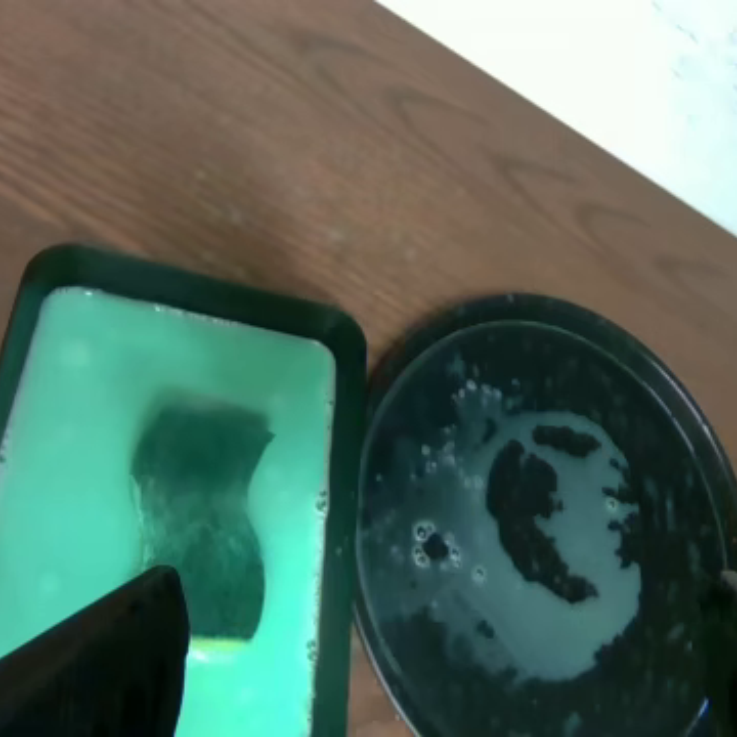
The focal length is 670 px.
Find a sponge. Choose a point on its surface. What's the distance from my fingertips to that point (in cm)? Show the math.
Where the fingertips would meet: at (435, 605), depth: about 9.5 cm
Sponge: at (203, 512), depth: about 36.1 cm
Forward = object depth - fingertip depth = 36.1 - 9.5 = 26.6 cm
Right of the fingertips: about -12.9 cm
Down from the fingertips: about 4.4 cm
Straight-line distance = sqrt(forward^2 + right^2 + down^2) = sqrt(26.6^2 + (-12.9)^2 + 4.4^2) = 29.9 cm
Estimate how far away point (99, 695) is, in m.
0.073
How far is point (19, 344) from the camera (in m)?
0.349
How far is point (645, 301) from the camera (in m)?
0.621
